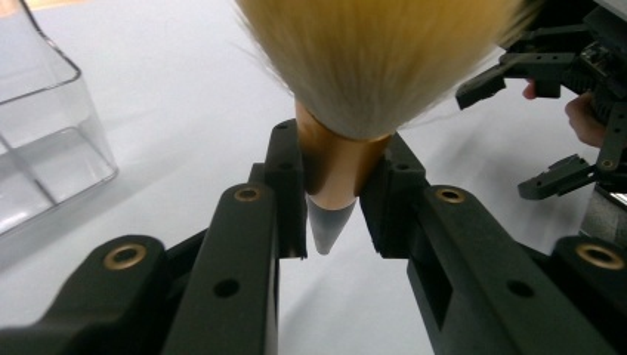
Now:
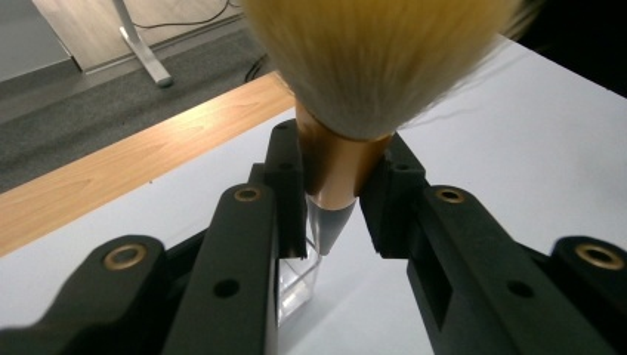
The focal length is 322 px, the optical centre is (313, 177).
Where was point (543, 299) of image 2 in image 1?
on the gripper
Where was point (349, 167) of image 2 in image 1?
on the gripper
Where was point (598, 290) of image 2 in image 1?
on the gripper
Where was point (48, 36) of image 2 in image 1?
out of view
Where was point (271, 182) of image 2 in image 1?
on the gripper
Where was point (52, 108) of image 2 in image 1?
out of view
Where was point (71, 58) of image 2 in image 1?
out of view
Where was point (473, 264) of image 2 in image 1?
on the gripper
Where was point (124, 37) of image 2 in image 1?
out of view
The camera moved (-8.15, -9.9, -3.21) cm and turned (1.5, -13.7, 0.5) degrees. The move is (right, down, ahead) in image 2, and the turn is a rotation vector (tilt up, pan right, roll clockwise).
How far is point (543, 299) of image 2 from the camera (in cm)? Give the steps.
Match in image 1: it moves with the camera, so can't triangulate
Estimated depth ≈ 5.0 cm
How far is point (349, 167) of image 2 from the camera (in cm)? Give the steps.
Match in image 1: it moves with the camera, so can't triangulate
Estimated depth ≈ 8.9 cm
